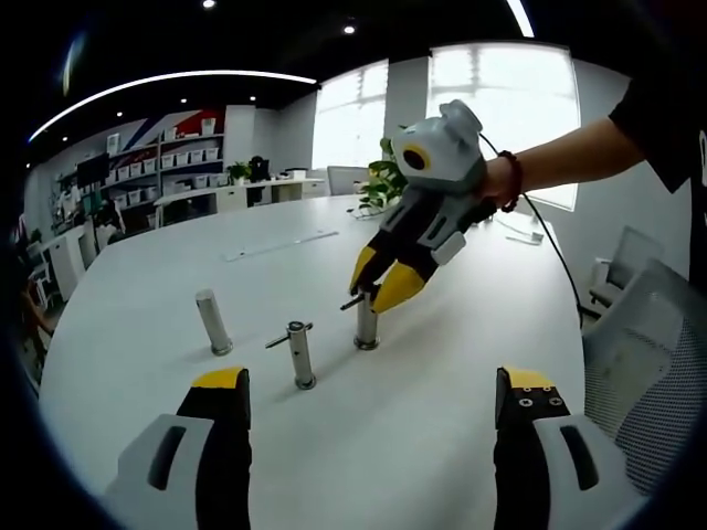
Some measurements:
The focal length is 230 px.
Is the spot at (458,324) more distant from the camera than 54 cm?
A: Yes B: No

B

Range to the spot at (449,296)?
A: 64 cm B: 33 cm C: 17 cm D: 123 cm

B

In terms of distance from the camera, does the spot at (482,395) exceed the spot at (307,197)?
A: No B: Yes

A

